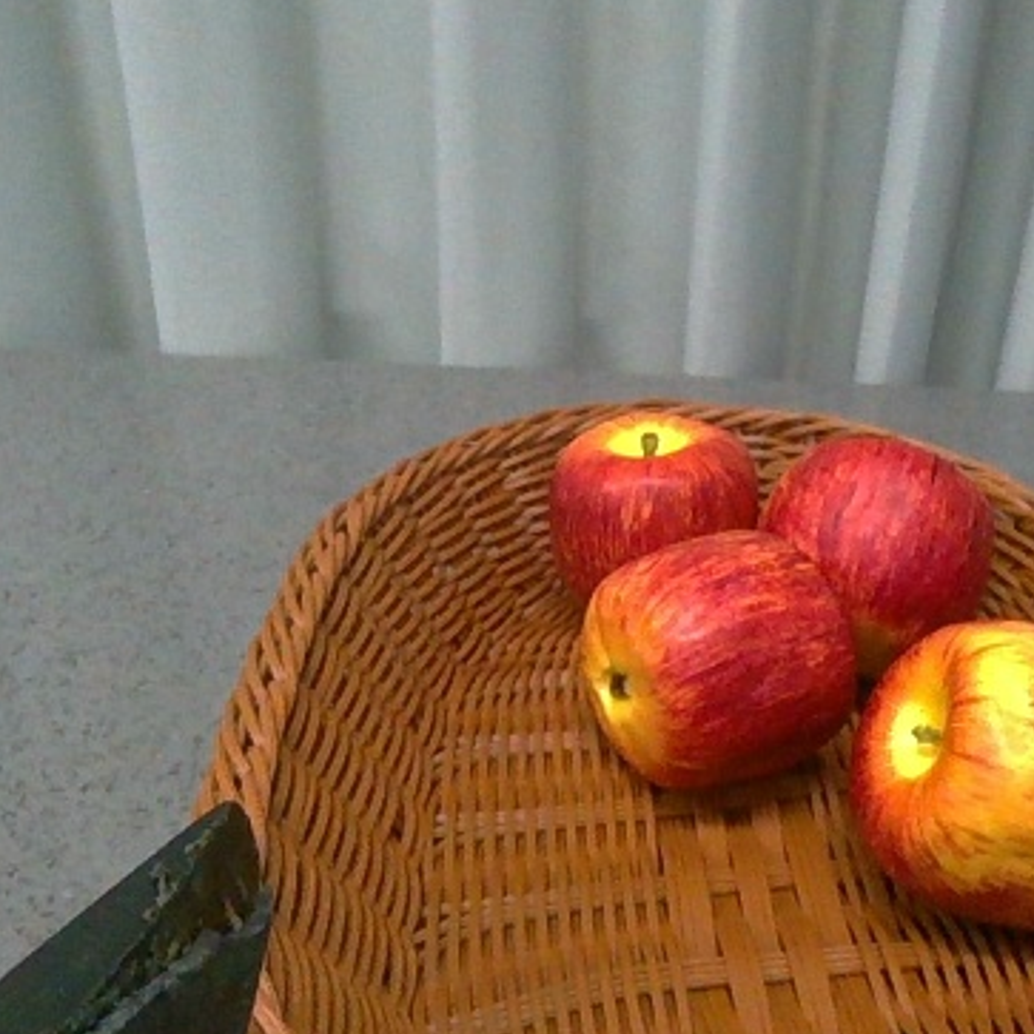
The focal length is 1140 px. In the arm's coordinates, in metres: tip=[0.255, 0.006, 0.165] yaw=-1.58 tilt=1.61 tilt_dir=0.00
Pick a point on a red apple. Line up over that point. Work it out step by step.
Red apple: pixel (1021, 784)
Where the gripper would land: below the picture
Error right in the picture ≈ 0.077 m
Error up in the picture ≈ 0.107 m
Picture right, in the arm's axes = (cos(yaw), sin(yaw)) = (cos(-1.58), sin(-1.58)) = (-0.009, -1.000)
Picture up, in the arm's axes = (-sin(yaw), cos(yaw)) = (1.000, -0.009)
Move = error right × picture right + error up × picture up = 0.077 × (-0.009, -1.000) + 0.107 × (1.000, -0.009) = (0.106, -0.078) m
New position = tip + move = (0.255, 0.006) + (0.106, -0.078) = (0.361, -0.072) m
Length of the move = √(0.106² + (-0.078)²) = 0.132 m
Already lined up (within 0.02 m)? 0.132 ≥ 0.02, so no
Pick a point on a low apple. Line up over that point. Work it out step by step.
Low apple: pixel (648, 479)
Where the gripper would land: below the picture
Error right in the picture ≈ 0.003 m
Error up in the picture ≈ 0.232 m
Picture right, in the arm's axes = (cos(yaw), sin(yaw)) = (cos(-1.58), sin(-1.58)) = (-0.009, -1.000)
Picture up, in the arm's axes = (-sin(yaw), cos(yaw)) = (1.000, -0.009)
Move = error right × picture right + error up × picture up = 0.003 × (-0.009, -1.000) + 0.232 × (1.000, -0.009) = (0.232, -0.005) m
New position = tip + move = (0.255, 0.006) + (0.232, -0.005) = (0.487, 0.001) m
Length of the move = √(0.232² + (-0.005)²) = 0.232 m
Already lined up (within 0.02 m)? 0.232 ≥ 0.02, so no
